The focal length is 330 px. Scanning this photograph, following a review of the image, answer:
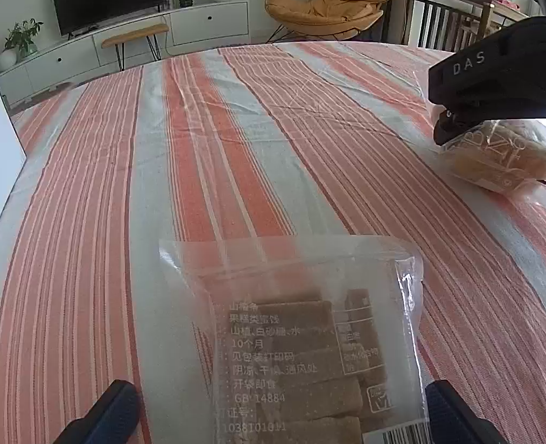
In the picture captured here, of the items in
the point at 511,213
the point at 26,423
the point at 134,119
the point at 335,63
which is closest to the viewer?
the point at 26,423

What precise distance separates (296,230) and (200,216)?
5.0 centimetres

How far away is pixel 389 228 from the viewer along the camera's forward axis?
0.161 metres

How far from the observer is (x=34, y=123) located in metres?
0.312

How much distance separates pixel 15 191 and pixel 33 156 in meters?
0.054

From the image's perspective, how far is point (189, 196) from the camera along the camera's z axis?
182 millimetres

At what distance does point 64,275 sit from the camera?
0.473 feet

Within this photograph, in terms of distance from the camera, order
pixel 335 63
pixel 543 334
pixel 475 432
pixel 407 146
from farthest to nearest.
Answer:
pixel 335 63 > pixel 407 146 > pixel 543 334 > pixel 475 432

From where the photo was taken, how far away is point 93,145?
9.49 inches

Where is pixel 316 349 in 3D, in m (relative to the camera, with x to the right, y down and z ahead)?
(0.014, 0.040, 0.099)

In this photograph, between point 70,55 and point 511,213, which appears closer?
point 511,213

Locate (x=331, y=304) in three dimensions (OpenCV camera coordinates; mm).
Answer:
(21, 29, 113)

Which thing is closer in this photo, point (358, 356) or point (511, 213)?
point (358, 356)

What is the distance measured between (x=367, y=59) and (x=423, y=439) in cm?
43.7

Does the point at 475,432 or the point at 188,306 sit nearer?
the point at 475,432

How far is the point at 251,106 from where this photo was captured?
0.268 meters

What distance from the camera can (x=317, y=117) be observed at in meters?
0.250

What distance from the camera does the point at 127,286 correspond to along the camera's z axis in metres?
0.138

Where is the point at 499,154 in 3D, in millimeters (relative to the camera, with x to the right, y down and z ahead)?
(128, -45, 157)

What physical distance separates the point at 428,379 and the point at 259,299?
2.91 inches

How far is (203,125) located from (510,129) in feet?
0.696

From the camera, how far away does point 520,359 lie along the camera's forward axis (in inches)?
4.13

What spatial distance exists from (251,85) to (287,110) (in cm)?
7.1
